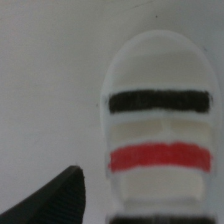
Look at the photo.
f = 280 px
Could you tell me how far to the left or right the shoe seen at <160, 137> is from the fingers? Answer in metres. Digits only. Count right as positive.
Answer:
-0.003
Homework: given the wrist camera view, must the robot's hand move up or down to point directly at the shoe seen at <160, 137>?
Answer:
up
